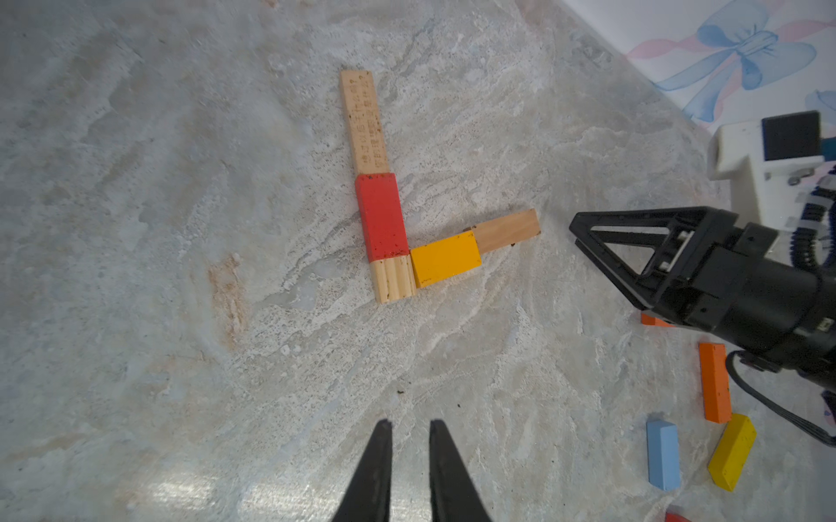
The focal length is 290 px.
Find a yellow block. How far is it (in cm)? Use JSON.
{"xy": [729, 457], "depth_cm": 36.2}
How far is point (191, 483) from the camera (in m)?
0.173
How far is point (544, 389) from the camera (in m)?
0.279
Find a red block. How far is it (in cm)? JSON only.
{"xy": [381, 216], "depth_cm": 21.6}
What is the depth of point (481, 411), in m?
0.251
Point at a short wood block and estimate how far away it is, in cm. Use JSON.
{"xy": [393, 278], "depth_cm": 21.7}
